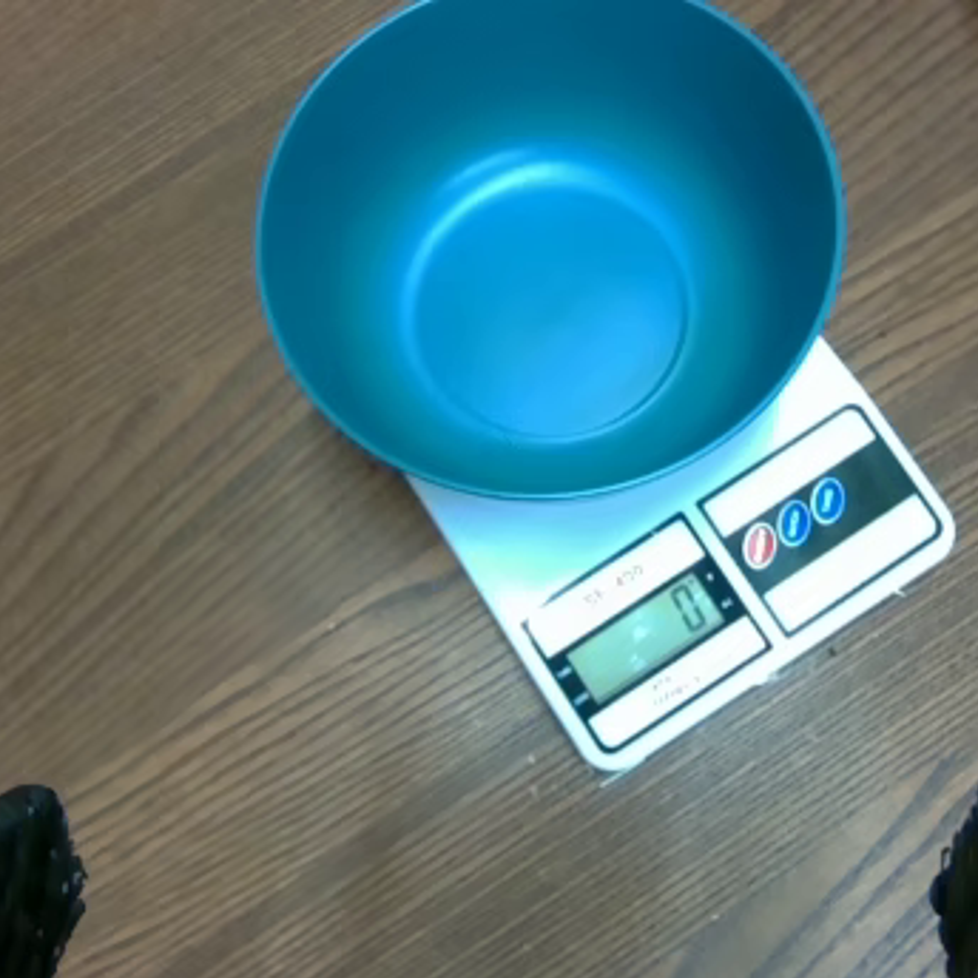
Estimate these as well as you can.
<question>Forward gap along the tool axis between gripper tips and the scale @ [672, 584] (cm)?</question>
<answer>20.4 cm</answer>
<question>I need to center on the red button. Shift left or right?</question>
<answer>right</answer>
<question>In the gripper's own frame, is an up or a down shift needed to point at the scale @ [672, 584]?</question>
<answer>down</answer>
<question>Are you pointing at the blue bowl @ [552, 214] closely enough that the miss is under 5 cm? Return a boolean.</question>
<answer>true</answer>
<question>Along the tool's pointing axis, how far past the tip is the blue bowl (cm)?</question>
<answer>27.7 cm</answer>
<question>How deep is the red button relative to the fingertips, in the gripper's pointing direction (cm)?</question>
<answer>21.2 cm</answer>
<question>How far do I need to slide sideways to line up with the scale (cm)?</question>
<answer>5.0 cm right</answer>
